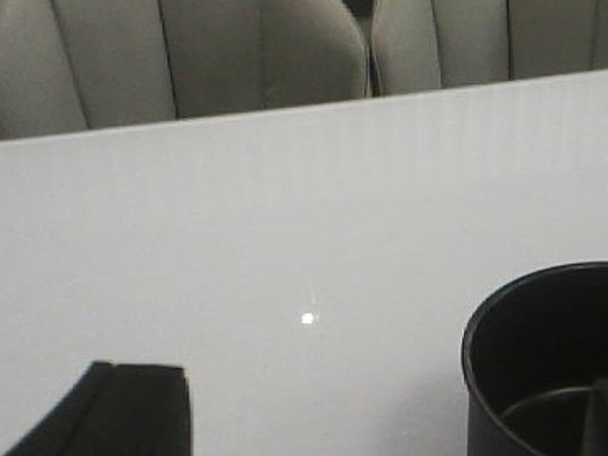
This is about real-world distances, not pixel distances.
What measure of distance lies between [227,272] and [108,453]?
53.6 centimetres

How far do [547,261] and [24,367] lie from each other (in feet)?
1.229

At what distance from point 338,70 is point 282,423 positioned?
27.37 inches

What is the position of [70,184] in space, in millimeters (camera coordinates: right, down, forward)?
(-210, -39, 769)

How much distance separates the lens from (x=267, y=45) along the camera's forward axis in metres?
1.125

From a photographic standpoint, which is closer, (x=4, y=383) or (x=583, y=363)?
(x=583, y=363)

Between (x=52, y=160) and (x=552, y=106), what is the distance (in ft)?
1.697

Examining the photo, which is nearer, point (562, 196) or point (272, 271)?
point (272, 271)

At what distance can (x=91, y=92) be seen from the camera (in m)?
1.111

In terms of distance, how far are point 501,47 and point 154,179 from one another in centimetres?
66.9

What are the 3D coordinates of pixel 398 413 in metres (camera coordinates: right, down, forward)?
(0.055, 0.109, 0.472)

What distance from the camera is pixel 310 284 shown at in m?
0.601

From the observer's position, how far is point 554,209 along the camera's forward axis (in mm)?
675

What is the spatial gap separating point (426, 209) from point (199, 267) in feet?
0.649

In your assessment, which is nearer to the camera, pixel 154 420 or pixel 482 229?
pixel 154 420

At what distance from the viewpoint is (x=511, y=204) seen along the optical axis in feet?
2.257

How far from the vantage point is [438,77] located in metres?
1.183

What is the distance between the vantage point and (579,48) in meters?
1.203

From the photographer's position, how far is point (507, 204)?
68.8 centimetres

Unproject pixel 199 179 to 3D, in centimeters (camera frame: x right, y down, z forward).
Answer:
(-9.5, -4.4, 76.4)

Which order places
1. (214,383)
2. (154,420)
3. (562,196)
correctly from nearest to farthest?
(154,420) → (214,383) → (562,196)

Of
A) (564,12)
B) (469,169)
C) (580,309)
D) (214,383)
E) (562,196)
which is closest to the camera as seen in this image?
(580,309)

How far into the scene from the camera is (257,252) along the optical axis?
646 millimetres
